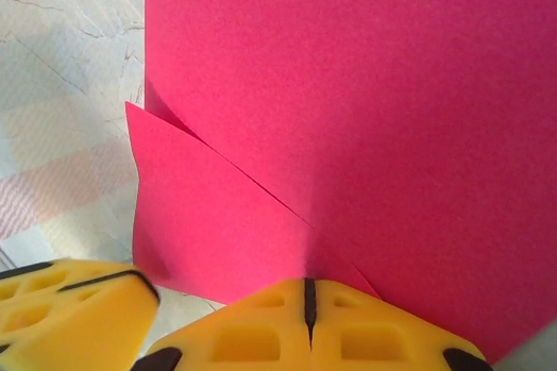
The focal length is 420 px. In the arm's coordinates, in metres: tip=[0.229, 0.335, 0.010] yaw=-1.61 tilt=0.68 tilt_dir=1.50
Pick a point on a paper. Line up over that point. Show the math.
Paper: pixel (419, 64)
Going straight down, the gripper lands at: (318, 298)
Error right in the image ≈ 0.019 m
Error up in the image ≈ 0.057 m
Image right, in the arm's axes = (cos(yaw), sin(yaw)) = (cos(-1.61), sin(-1.61)) = (-0.039, -0.999)
Image up, in the arm's axes = (-sin(yaw), cos(yaw)) = (0.999, -0.039)
Move = error right × image right + error up × image up = 0.019 × (-0.039, -0.999) + 0.057 × (0.999, -0.039) = (0.056, -0.021) m
Target = tip + move = (0.229, 0.335) + (0.056, -0.021) = (0.285, 0.314) m
Distance to move = √(0.056² + (-0.021)²) = 0.060 m
Lined up to begin with (within 0.02 m)? 0.060 ≥ 0.02, so no
